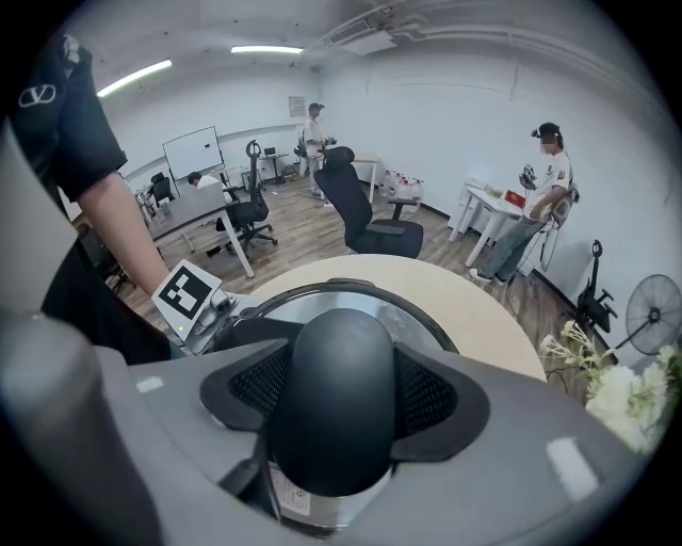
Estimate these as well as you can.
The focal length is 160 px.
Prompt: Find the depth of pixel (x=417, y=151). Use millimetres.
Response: ~2243 millimetres

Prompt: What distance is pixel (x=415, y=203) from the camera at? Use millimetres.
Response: ~1225 millimetres

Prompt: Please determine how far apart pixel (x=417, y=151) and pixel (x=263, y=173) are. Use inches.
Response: ~143.1 inches

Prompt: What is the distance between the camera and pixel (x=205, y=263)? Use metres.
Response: ~1.646 metres

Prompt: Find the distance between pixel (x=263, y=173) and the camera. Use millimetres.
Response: ~3628 millimetres

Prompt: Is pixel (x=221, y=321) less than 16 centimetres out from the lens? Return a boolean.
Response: false

